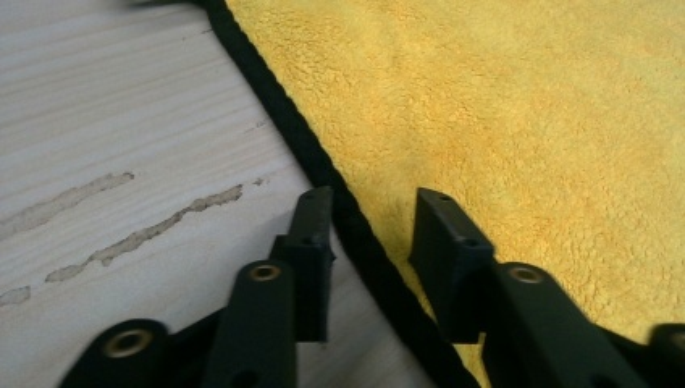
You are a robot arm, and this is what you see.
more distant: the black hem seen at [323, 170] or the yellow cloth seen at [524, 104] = yellow cloth
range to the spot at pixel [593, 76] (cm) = 16
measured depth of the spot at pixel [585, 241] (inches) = 5
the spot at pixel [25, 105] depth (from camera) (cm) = 13
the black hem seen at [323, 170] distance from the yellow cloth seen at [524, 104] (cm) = 9
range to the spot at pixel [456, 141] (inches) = 5
